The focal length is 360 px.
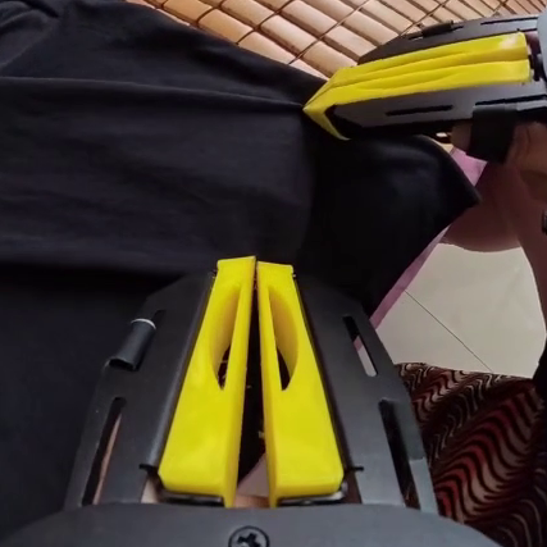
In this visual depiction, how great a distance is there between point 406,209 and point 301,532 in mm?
200

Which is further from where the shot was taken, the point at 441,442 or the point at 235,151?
the point at 441,442

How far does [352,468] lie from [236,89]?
8.75 inches

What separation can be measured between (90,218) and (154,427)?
0.545 feet

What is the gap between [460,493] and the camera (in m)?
0.278

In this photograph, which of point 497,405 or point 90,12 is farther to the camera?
point 497,405

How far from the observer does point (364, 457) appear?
65mm

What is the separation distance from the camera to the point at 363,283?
0.701 feet

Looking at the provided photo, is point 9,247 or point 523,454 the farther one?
point 523,454

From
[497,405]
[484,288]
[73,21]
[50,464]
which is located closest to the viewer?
[50,464]

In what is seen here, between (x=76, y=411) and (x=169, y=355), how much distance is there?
0.144 m

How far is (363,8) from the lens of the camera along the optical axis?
24.5 cm

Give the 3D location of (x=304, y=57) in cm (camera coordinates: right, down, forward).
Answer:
(2.3, -15.6, 23.1)

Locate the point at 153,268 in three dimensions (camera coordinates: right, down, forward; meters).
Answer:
(-0.067, -0.003, 0.194)

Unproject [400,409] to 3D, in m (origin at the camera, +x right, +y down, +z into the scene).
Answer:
(0.029, 0.031, 0.075)

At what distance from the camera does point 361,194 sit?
0.210 metres

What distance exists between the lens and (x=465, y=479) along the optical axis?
0.285m

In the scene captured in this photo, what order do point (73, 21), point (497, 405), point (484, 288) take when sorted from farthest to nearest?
point (484, 288)
point (497, 405)
point (73, 21)

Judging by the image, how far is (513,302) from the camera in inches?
34.16

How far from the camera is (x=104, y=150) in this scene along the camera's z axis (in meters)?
0.201

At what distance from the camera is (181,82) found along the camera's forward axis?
21.3 centimetres

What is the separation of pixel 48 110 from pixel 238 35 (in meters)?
0.149

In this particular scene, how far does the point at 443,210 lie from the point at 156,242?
0.184 m
